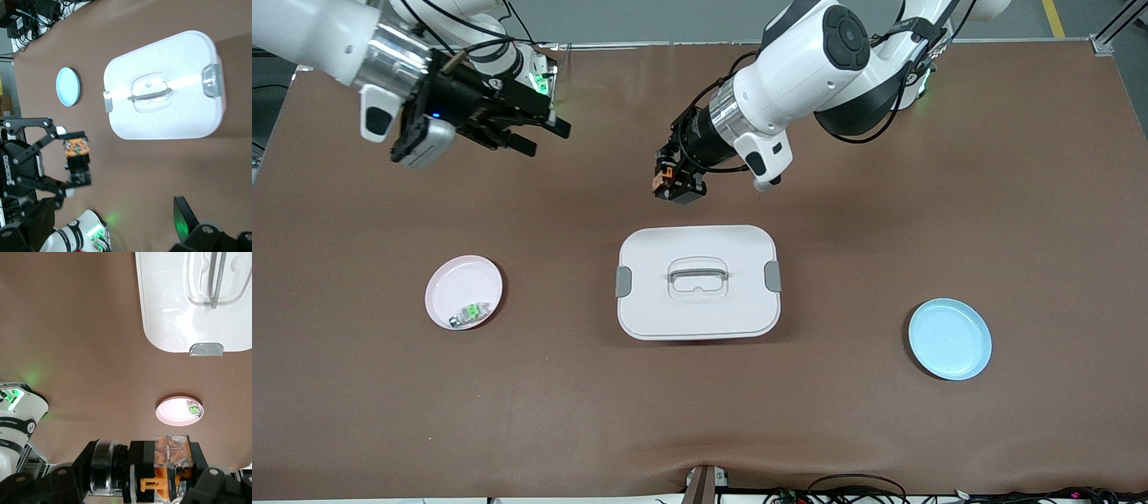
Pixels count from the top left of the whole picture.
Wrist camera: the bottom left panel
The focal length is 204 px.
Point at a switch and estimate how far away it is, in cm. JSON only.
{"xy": [170, 464], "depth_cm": 11.8}
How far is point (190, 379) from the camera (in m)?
0.673
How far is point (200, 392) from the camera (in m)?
0.721
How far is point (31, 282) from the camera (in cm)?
45.9
